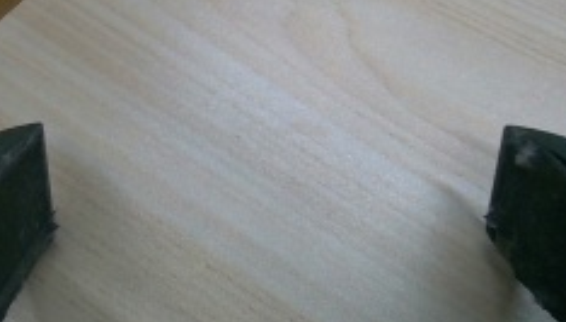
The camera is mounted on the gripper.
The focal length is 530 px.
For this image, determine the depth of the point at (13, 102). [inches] ~4.2in
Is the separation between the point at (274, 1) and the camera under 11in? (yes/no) yes
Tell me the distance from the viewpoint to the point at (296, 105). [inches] ~4.5in
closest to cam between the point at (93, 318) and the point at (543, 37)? the point at (93, 318)
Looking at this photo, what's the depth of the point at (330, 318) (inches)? ~3.8in
